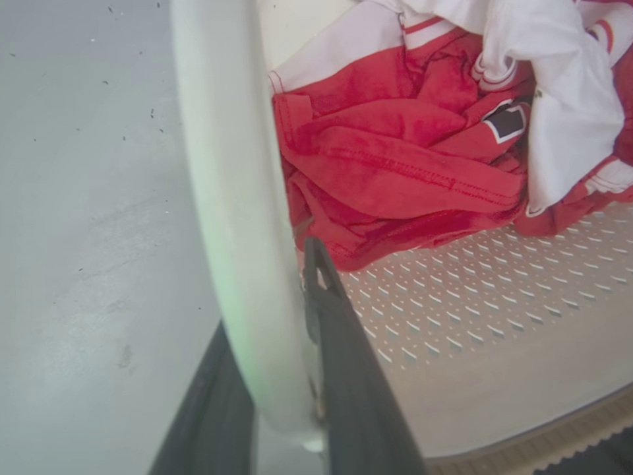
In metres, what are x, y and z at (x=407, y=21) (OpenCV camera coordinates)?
(0.058, -0.137, 0.201)

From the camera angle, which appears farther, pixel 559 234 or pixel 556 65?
pixel 559 234

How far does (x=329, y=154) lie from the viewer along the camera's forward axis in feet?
0.671

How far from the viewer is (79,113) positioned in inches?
7.60

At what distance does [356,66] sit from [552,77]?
0.112 metres

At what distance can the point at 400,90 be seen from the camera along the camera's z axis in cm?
20.9

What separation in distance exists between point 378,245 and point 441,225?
4.4 cm

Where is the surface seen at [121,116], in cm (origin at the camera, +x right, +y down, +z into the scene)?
(-12.7, -7.9, 20.0)

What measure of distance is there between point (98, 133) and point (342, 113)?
0.160 meters

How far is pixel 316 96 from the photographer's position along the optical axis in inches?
8.27

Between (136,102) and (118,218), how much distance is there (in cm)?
8.0

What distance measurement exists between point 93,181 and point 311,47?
0.171 m

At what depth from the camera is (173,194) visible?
223mm

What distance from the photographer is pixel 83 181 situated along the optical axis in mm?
207

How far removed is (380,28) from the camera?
0.203 meters

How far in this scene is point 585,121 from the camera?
190 millimetres

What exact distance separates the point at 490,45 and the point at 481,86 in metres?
0.024

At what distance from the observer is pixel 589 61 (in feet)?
0.579

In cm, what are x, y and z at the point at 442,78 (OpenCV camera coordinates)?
(8.0, -10.1, 20.5)
